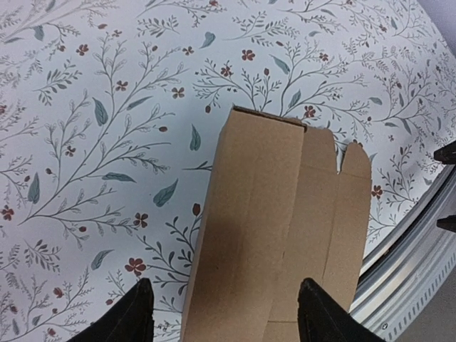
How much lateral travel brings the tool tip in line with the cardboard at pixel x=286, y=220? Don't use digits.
right: four centimetres
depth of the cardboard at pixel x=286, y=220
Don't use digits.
fourteen centimetres
